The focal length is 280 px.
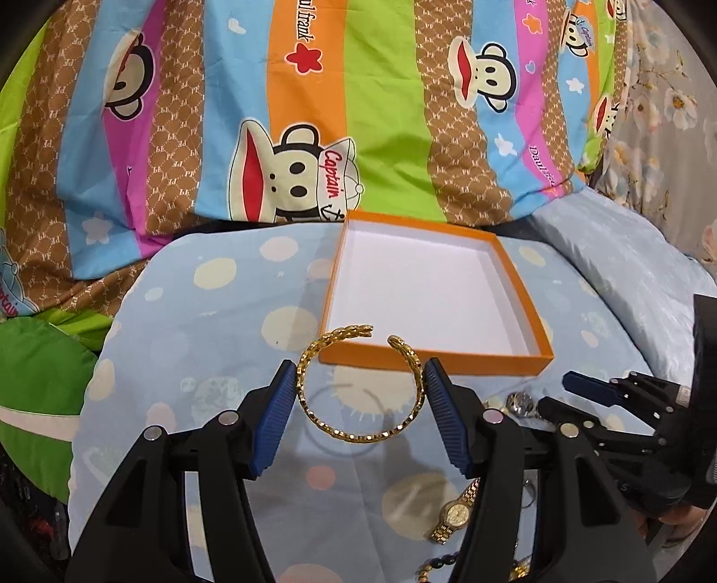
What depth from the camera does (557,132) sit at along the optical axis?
20.45 inches

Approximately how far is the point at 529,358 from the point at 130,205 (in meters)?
0.589

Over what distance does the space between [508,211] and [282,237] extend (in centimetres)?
39.1

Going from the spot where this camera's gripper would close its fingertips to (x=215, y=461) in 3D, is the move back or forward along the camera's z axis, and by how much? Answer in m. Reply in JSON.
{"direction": "back", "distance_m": 0.077}

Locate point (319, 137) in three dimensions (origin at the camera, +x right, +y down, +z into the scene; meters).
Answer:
(-0.061, -0.244, 0.386)

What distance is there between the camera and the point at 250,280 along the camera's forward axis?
27.2 centimetres

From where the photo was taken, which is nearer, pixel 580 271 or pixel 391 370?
pixel 391 370

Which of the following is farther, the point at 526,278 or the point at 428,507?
the point at 526,278

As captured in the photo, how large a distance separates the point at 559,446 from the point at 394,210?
423mm

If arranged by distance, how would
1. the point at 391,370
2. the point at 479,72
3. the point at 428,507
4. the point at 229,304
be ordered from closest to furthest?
the point at 428,507
the point at 391,370
the point at 229,304
the point at 479,72

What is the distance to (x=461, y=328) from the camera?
0.253 m

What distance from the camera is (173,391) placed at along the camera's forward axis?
0.172 meters

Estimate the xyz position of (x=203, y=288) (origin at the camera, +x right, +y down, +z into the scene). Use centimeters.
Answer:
(-16.2, -0.3, 25.7)

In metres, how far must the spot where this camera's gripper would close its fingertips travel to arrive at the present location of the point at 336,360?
0.082

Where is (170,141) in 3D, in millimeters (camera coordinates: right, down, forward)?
(-322, -257, 341)

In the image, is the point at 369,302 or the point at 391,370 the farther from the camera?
the point at 369,302

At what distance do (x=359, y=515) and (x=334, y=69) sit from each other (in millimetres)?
562

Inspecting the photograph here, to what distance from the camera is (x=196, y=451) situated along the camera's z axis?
6.1 centimetres

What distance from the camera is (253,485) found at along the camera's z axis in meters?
0.136

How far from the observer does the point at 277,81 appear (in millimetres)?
322

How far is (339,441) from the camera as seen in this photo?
16.7cm

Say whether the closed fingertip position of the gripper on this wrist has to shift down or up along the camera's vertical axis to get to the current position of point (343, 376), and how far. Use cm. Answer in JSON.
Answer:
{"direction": "down", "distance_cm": 3.1}

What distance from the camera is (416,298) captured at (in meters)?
0.276

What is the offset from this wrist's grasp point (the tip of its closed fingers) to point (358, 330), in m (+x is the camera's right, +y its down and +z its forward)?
(0.001, -0.015, 0.008)

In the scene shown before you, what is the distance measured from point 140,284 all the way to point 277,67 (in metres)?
0.370

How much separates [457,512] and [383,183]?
17.79 inches

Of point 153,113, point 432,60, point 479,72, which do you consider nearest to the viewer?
point 153,113
